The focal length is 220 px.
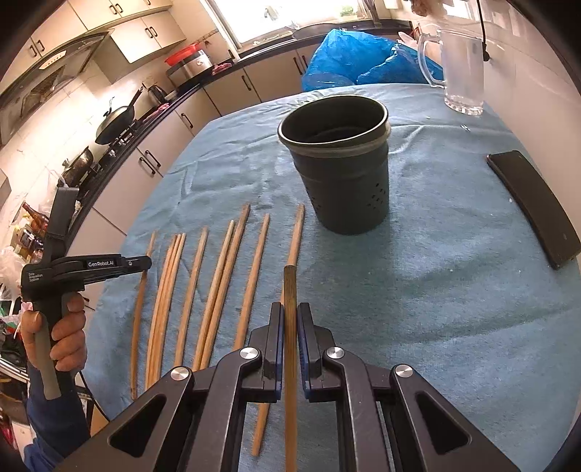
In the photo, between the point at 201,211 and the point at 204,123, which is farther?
the point at 204,123

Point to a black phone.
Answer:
[534, 207]

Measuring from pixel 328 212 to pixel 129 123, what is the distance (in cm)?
144.0

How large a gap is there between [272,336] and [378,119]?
160 millimetres

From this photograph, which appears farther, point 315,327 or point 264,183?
point 264,183

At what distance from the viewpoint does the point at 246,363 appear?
0.237 ft

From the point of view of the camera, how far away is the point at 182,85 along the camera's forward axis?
116.3 centimetres

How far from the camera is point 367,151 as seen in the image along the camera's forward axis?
0.399 ft

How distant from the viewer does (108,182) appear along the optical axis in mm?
749

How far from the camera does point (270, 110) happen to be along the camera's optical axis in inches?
16.55

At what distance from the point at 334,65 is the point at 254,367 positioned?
770 millimetres

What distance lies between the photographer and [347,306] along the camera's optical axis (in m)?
0.165

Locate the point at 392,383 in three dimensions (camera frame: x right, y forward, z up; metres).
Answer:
(0.037, 0.062, -0.046)

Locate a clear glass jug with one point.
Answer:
(461,69)

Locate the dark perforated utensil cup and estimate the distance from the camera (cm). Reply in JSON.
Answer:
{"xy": [341, 163], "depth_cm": 12.9}

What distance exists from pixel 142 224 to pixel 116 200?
706 mm

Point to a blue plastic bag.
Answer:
(356, 62)

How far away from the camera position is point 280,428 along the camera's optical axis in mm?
129

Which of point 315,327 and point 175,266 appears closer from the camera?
point 315,327

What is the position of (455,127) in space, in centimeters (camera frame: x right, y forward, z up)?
(24.7, 21.7, 18.2)

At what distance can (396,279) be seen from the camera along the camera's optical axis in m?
0.161
